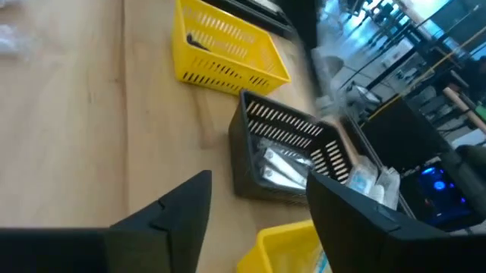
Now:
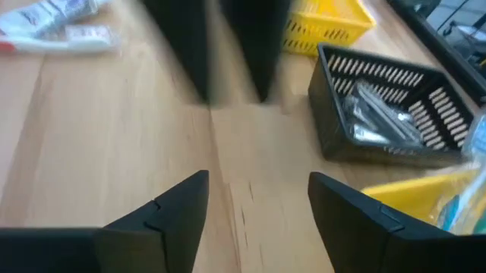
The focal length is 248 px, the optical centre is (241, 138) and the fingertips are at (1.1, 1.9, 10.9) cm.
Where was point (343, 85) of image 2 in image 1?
[259, 128]
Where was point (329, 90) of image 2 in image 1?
[244, 133]
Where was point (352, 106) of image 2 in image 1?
[265, 148]
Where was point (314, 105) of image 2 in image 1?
[231, 144]
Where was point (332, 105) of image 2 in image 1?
[246, 148]
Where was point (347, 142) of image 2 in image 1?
[255, 183]
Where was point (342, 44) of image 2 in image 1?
[262, 92]
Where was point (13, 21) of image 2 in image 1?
out of view
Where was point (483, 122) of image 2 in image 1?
[356, 174]
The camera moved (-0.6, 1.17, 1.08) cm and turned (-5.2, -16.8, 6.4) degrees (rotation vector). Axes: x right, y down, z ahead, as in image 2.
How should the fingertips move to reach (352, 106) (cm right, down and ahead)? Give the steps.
Match in image 1: (265, 148)
Lens distortion: small
With the camera's turn undone = (265, 148) rotated by (5.2, 16.8, -6.4) degrees = (343, 118)
Shift in y = 118 - 106 = 12 px
Pixels from centre = 118 - 138 = -20 px
Depth = (focal length * move down - pixels from centre * move ahead) / shift = (248 * 1.17 - (-20) * 1.08) / 12 = (290.16 - (-21.6)) / 12 = 311.76 / 12 = 26.0 cm
Right of the camera ~ 11.8 cm
Down from the camera ~ -3.4 cm
From the fingertips = (right, down, depth) - fingertips = (11.8, -3.4, 26.0) - (1.1, 1.9, 10.9) = (10.7, -5.3, 15.1) cm
Between the fingers? no
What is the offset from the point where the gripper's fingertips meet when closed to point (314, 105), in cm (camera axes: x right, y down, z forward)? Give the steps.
Match in image 1: (231, 144)
Lens distortion: small
With the camera's turn undone = (231, 144) rotated by (5.2, 16.8, -6.4) degrees = (305, 118)
Shift in y = 118 - 105 = 13 px
Pixels from centre = 118 - 138 = -20 px
Depth = (focal length * move down - pixels from centre * move ahead) / shift = (248 * 1.17 - (-20) * 1.08) / 13 = (290.16 - (-21.6)) / 13 = 311.76 / 13 = 24.0 cm
Right of the camera = (x - centre x) * depth / focal length = (314 - 241) * 24.0 / 248 = 7.1 cm
Down from the camera = (y - centre y) * depth / focal length = (105 - 138) * 24.0 / 248 = -3.2 cm
From the fingertips = (right, down, depth) - fingertips = (7.1, -3.2, 24.0) - (1.1, 1.9, 10.9) = (6.0, -5.1, 13.1) cm
Between the fingers? no
